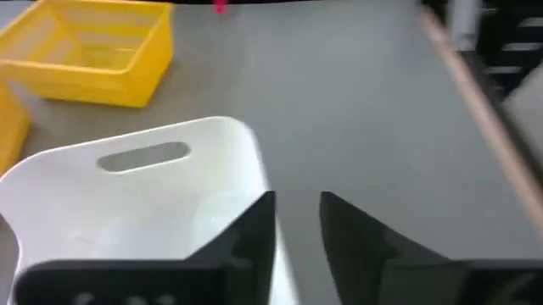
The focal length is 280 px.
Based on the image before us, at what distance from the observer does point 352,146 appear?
0.813ft

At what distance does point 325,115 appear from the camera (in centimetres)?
26.8

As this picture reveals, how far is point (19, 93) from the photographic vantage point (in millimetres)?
292

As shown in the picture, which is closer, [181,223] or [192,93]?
[181,223]

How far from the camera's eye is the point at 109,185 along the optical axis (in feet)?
0.609

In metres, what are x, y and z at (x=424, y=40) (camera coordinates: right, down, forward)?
(0.184, -0.140, 0.332)

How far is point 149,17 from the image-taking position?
0.291 m

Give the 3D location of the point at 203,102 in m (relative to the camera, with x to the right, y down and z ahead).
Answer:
(-0.072, -0.053, 0.281)

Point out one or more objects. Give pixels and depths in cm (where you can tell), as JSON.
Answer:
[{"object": "near-middle white basket", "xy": [136, 211], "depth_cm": 20.9}, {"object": "side wall", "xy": [265, 173]}]

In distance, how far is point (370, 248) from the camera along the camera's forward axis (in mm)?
64

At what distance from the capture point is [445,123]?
0.260 m

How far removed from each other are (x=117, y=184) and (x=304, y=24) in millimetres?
291

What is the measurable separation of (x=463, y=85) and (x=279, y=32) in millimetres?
218

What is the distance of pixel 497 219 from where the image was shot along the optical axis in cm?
20.8

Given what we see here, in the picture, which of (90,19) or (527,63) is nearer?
(90,19)

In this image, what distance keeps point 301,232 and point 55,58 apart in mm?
329

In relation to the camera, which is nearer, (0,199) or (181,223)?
(0,199)

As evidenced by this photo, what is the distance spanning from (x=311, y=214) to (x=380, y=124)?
11.5 cm
